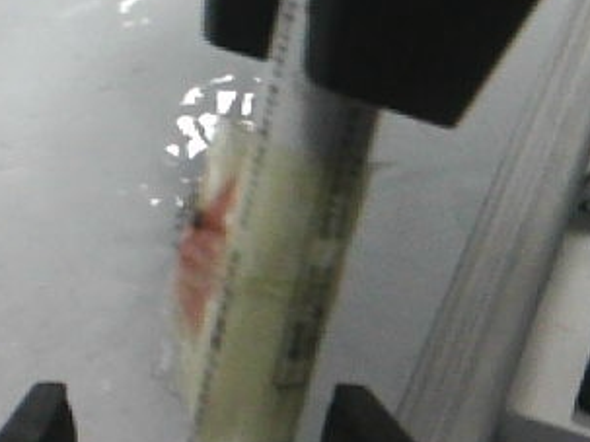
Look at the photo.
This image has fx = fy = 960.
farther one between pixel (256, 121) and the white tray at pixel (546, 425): the white tray at pixel (546, 425)
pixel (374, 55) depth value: 10.4 cm
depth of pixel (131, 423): 18.4 cm
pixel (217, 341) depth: 12.5 cm
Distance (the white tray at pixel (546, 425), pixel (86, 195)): 24.7 cm
